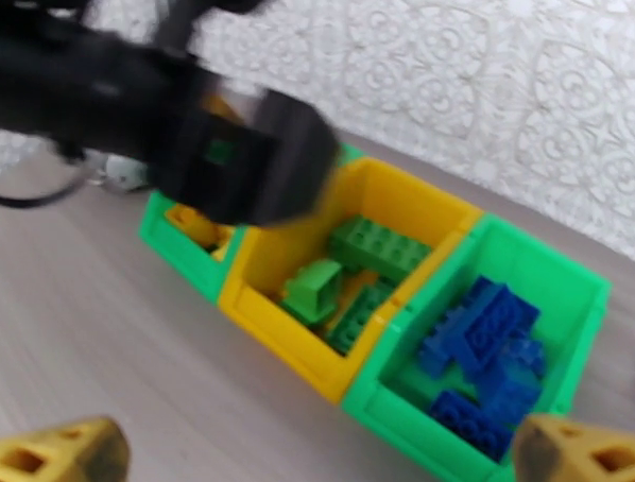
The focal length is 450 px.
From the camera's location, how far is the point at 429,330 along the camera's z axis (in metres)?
0.32

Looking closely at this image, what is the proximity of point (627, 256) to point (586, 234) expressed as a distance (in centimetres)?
6.2

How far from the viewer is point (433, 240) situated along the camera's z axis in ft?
1.23

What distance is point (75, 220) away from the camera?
1.467 feet

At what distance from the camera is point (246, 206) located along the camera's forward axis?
0.20 metres

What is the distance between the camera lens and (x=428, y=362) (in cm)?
30.2

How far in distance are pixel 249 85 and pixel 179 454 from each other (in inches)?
22.84

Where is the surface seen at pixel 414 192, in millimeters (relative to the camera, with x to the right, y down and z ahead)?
(81, -40, 367)

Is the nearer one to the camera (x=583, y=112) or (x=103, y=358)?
(x=103, y=358)

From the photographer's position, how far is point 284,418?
295 mm

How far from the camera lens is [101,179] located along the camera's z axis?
498 mm

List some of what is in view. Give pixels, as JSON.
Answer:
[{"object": "bins", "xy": [362, 329]}]

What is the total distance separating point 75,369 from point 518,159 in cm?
50.5

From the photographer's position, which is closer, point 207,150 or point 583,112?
point 207,150

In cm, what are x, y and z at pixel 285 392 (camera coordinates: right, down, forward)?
(-2.4, 11.0, 31.0)

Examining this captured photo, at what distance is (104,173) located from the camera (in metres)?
0.49

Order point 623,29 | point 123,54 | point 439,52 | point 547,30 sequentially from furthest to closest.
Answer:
point 439,52 > point 547,30 > point 623,29 > point 123,54

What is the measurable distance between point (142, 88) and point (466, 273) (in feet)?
0.86
